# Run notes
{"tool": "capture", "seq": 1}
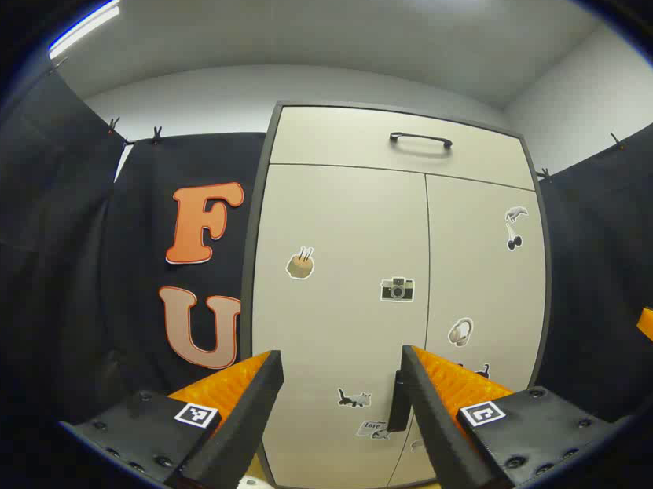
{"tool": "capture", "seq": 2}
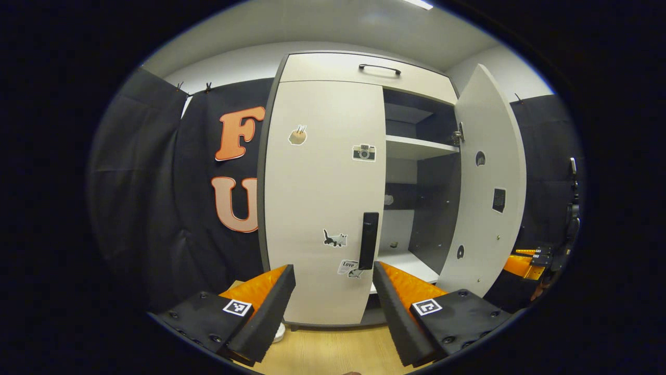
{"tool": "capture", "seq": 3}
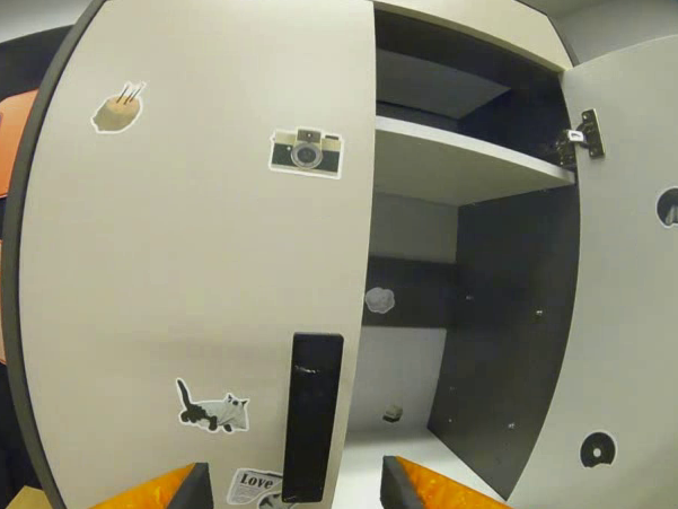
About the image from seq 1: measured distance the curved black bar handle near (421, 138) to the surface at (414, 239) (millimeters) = 213
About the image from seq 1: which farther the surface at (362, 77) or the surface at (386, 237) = surface at (362, 77)
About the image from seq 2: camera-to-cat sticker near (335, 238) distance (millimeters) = 341
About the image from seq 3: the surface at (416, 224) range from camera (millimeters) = 616
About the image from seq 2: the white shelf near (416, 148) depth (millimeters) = 428
